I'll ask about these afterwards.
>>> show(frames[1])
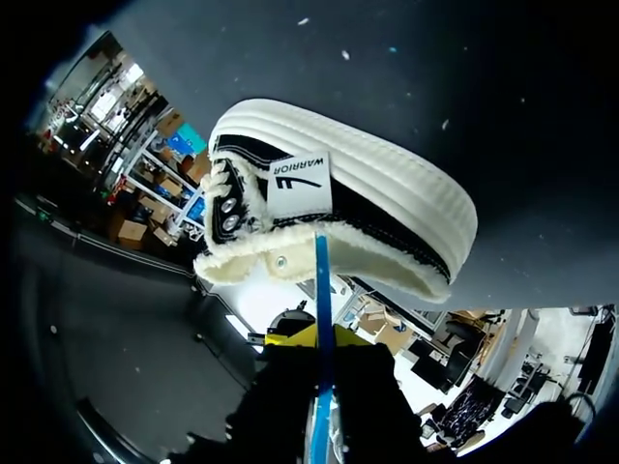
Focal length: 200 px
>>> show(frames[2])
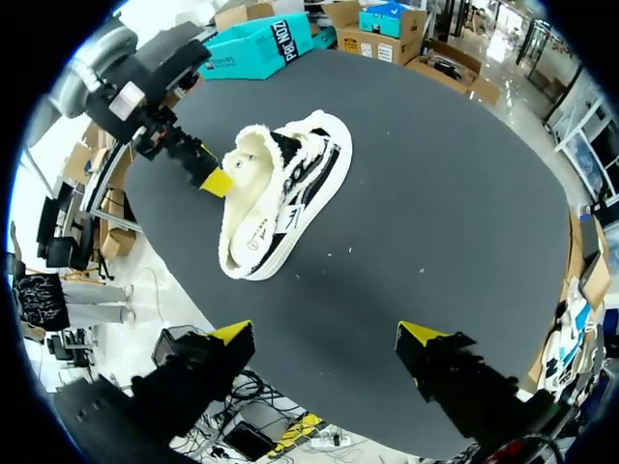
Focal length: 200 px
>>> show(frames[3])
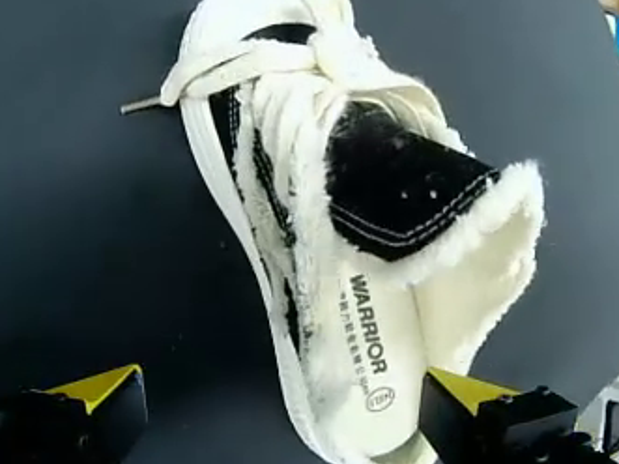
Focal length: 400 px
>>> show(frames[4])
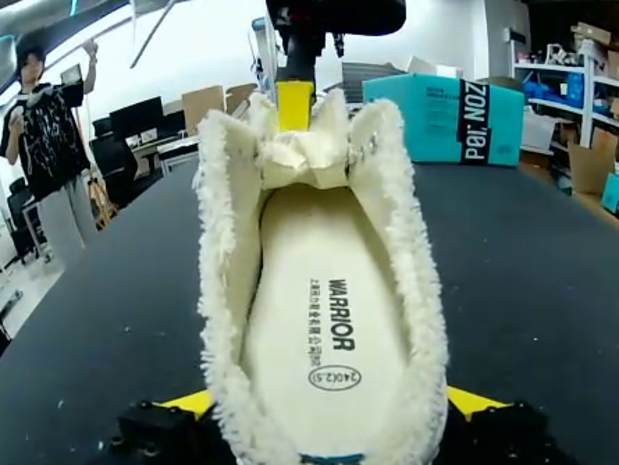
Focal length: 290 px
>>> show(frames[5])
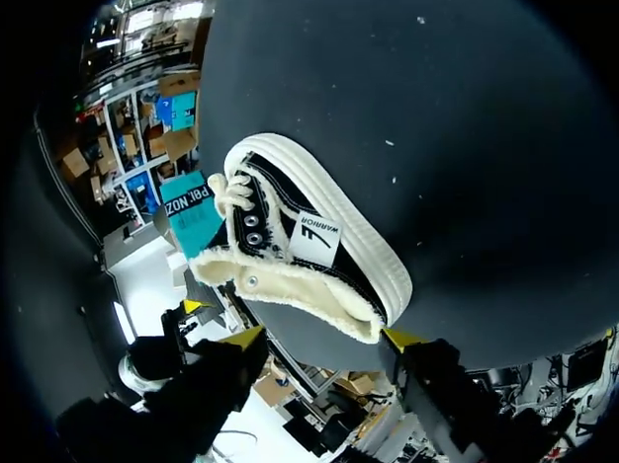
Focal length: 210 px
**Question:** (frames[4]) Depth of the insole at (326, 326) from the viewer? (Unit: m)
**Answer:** 0.104 m

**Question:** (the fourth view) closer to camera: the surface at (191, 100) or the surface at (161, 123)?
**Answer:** The surface at (191, 100)

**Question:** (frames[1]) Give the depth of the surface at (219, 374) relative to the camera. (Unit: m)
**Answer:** 2.915 m

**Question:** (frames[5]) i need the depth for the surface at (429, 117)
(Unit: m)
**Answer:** 0.096 m

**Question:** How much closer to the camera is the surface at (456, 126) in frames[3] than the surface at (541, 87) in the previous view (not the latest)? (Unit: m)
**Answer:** 1.842 m

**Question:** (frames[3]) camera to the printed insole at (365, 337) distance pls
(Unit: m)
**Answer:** 0.184 m

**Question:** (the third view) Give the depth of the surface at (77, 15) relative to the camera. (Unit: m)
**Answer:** 0.162 m

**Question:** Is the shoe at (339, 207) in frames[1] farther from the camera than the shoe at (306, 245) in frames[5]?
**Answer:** No

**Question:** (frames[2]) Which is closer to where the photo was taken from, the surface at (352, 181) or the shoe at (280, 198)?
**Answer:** The shoe at (280, 198)

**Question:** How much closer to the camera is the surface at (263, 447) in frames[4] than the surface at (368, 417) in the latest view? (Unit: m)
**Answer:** 1.669 m

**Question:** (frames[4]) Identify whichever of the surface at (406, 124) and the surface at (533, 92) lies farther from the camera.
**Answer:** The surface at (533, 92)

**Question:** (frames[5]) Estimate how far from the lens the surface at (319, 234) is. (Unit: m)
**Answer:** 0.153 m

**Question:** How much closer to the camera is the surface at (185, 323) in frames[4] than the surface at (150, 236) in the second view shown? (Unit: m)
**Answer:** 0.165 m

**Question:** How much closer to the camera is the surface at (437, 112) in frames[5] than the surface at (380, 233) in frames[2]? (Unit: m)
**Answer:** 0.164 m

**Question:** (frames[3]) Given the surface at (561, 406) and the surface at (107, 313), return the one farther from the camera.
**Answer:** The surface at (107, 313)

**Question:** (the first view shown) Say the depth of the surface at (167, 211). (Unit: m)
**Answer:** 2.421 m

